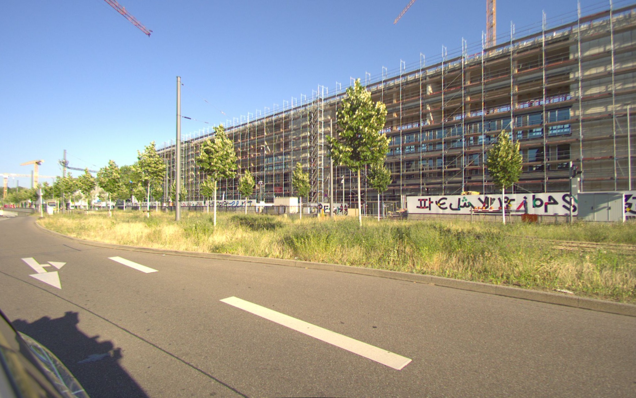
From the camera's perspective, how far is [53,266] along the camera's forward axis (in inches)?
316

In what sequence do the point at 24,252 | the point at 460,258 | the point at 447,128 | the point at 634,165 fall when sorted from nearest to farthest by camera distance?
the point at 460,258
the point at 24,252
the point at 634,165
the point at 447,128

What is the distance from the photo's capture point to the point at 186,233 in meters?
12.9

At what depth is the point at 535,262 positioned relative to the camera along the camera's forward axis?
5.82 metres

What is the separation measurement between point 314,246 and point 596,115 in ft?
131

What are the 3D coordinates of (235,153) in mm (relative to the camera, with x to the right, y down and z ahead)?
(-4272, -2340, 18056)

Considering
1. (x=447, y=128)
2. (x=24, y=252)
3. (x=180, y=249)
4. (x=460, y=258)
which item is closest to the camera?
(x=460, y=258)

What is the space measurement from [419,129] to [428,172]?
6081 millimetres

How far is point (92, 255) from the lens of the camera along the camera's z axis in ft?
31.2

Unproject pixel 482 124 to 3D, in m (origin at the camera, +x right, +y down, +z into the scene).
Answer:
(20.45, -8.52, 39.80)

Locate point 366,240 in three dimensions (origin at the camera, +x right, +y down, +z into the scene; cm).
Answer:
(141, 111, 877)

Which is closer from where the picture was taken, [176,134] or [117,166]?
[176,134]

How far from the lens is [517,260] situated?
6450 mm

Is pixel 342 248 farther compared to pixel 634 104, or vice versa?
pixel 634 104

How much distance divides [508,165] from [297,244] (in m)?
17.9

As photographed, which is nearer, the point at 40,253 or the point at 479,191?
the point at 40,253

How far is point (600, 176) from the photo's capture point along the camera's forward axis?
33.7 m

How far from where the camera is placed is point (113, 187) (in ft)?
106

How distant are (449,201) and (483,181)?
5795 mm

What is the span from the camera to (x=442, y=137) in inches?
1700

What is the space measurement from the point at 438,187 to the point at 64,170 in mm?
54343

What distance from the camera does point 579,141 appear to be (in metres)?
34.4

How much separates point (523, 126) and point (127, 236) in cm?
4005
